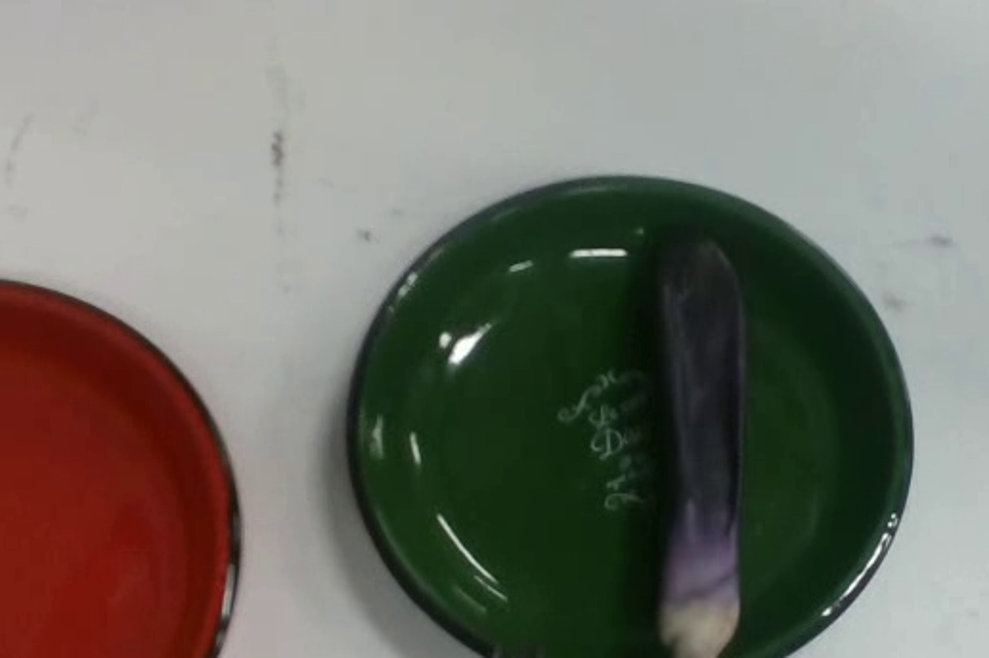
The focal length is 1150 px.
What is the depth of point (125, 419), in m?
0.45
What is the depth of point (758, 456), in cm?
46.6
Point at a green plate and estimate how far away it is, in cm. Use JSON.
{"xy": [385, 461], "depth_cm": 44.0}
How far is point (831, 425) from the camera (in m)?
0.47
